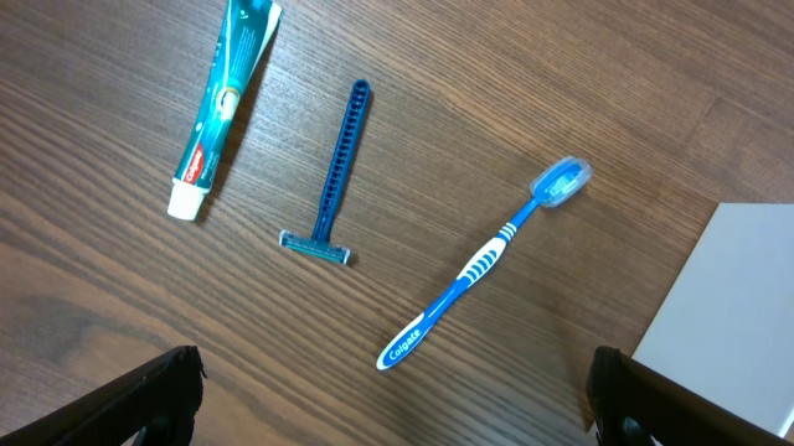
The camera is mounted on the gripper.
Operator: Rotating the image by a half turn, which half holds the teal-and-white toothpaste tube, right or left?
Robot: right
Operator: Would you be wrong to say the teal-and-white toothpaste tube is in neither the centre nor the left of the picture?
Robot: yes
